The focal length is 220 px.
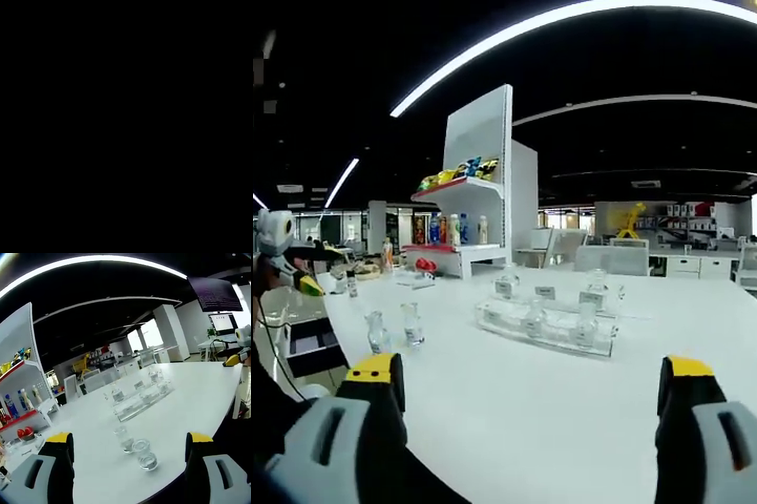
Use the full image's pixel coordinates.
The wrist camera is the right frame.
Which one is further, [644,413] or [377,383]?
[644,413]

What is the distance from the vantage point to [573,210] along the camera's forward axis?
5.598 metres

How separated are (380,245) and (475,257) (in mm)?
7220

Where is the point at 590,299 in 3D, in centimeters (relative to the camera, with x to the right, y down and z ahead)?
(17.3, 9.8, 42.0)

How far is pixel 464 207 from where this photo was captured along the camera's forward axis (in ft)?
5.031

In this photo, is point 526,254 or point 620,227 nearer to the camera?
point 620,227

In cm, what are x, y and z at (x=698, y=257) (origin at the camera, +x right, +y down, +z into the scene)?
(201.6, 5.9, 166.7)

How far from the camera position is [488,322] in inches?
21.00

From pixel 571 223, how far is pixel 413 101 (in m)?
4.741

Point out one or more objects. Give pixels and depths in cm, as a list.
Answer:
- bare table (534, 420): 22.3 cm
- rack (549, 323): 44.3 cm

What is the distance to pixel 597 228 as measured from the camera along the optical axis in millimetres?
5663

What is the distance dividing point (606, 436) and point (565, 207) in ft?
19.264

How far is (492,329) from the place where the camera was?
1.710 feet

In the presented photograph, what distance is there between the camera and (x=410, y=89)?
180.2 cm

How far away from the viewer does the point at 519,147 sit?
347.6 centimetres

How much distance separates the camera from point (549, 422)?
0.216m

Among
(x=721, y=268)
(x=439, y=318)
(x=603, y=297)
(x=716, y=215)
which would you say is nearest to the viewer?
(x=603, y=297)

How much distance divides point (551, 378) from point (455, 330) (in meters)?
0.289
